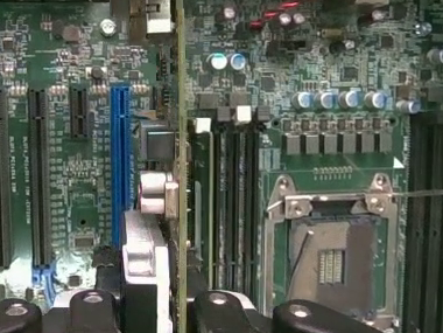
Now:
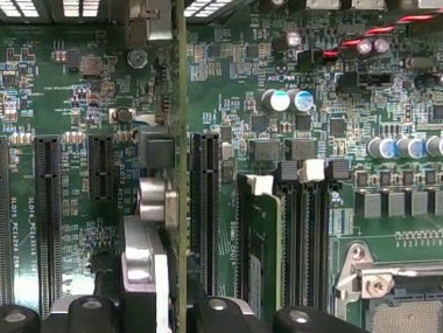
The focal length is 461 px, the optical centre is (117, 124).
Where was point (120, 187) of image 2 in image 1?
[95, 129]
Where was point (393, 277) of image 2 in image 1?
[310, 202]
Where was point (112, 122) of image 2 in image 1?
[88, 78]
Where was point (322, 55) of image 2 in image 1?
[250, 25]
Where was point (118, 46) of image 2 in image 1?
[93, 18]
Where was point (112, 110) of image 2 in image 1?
[88, 68]
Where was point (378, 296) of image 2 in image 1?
[298, 217]
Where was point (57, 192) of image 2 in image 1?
[45, 131]
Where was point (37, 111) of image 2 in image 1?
[30, 69]
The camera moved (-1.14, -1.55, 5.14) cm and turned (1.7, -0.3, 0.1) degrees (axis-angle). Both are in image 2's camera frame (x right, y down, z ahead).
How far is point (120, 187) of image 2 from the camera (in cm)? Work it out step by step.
Same point in image 1: (95, 129)
Lens distortion: small
With the camera's turn undone = (95, 129) rotated by (-1.7, 0.3, -0.1) degrees = (97, 143)
Parallax in y = 143 − 187 = -44 px
Pixels from centre = 143 − 124 = 19 px
Depth = (focal length × move down − pixels from centre × move ahead) / parallax = (461 × (-1.55) − 19 × 5.14) / (-44) = (-714.55 − 97.66) / (-44) = -812.21 / (-44) = 18.5 cm
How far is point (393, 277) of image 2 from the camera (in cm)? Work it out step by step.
Same point in image 1: (310, 202)
Lens distortion: small
With the camera's turn undone = (310, 202) rotated by (-1.7, 0.3, -0.1) degrees = (314, 216)
Parallax in x = 314 − 393 = -79 px
Pixels from centre = 314 − 117 = 197 px
Depth = (focal length × move right − pixels from centre × move ahead) / parallax = (461 × (-1.14) − 197 × 5.14) / (-79) = (-525.54 − 1012.58) / (-79) = -1538.12 / (-79) = 19.5 cm
